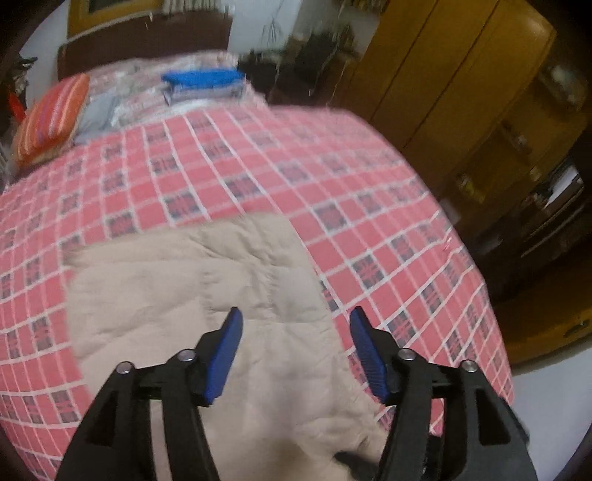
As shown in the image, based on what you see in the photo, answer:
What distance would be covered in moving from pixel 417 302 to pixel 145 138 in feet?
1.921

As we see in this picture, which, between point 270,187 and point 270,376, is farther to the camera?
point 270,187

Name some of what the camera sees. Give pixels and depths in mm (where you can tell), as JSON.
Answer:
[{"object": "striped pillow", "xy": [52, 118]}, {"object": "red checked bed", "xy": [369, 192], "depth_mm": 413}, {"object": "beige quilted jacket", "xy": [192, 296], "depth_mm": 228}]

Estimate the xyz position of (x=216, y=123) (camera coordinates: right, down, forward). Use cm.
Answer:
(-16.9, -27.2, 40.6)

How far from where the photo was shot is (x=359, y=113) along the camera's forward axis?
4.940 feet

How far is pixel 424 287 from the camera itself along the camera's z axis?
34.1 centimetres

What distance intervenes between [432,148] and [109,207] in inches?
61.85

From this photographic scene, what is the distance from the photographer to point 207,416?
0.169 metres

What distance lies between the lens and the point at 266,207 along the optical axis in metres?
0.329

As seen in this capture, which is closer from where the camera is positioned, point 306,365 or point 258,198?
point 306,365

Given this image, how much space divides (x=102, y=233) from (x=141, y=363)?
0.190m

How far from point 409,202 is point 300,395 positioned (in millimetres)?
422

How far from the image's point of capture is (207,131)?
1.267 ft

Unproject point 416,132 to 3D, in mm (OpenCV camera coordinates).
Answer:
(793, -782, 1191)

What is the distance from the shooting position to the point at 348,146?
0.479m

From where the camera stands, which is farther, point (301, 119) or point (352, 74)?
point (352, 74)

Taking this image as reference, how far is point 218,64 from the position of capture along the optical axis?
1313 millimetres

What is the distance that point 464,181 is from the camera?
1131mm
